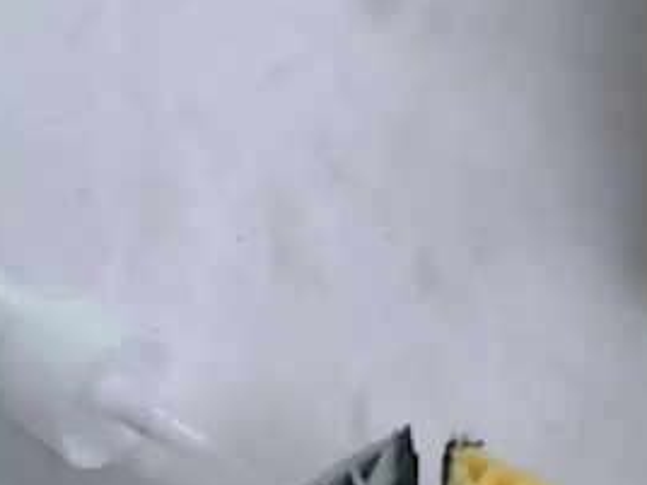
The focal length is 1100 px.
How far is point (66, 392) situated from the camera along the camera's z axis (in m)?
0.166

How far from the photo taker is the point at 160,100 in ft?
0.613

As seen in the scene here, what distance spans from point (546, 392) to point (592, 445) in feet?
0.033

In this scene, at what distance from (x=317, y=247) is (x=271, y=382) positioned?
0.022m

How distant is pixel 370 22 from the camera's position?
0.611 feet

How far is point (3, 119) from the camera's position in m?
0.190

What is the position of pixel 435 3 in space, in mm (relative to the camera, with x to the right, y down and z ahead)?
(19, -41, 186)

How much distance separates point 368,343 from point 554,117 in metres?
0.048

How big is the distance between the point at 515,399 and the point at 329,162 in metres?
0.049

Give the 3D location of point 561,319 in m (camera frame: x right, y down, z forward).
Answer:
(0.036, 0.012, 0.162)

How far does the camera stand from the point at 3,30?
0.196 meters

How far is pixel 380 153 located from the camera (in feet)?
0.581

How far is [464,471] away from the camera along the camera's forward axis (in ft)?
0.425

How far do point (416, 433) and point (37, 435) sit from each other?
5.4 cm

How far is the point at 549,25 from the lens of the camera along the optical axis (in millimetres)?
181

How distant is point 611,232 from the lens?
0.544ft

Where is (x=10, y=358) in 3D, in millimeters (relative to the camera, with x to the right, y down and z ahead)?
(-46, 17, 169)

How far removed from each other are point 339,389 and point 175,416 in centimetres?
2.4
